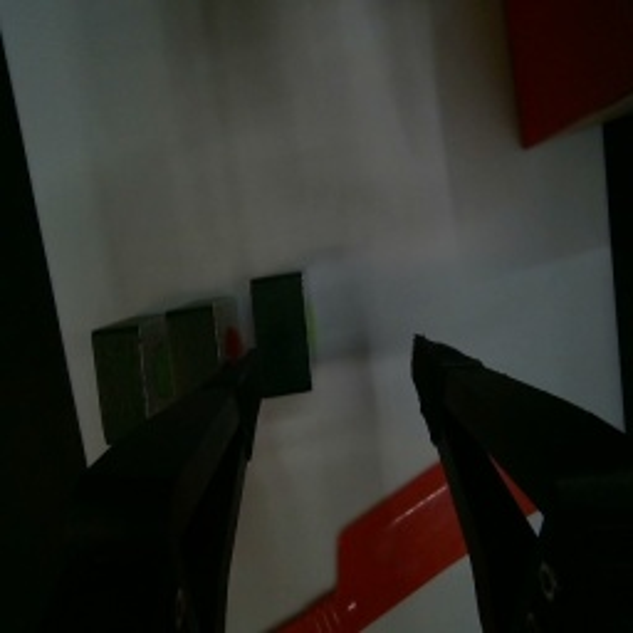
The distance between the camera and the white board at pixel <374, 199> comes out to 18.7 cm.
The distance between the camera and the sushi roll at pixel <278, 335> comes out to 16.1 cm.
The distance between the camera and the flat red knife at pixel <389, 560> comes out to 20.2 cm.
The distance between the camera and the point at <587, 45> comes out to 14.0 cm.
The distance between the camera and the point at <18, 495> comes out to 20.1 cm.
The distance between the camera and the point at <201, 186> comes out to 18.7 cm.
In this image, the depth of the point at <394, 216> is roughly 18.8 cm.
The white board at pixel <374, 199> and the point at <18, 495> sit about 21.7 cm from each other.
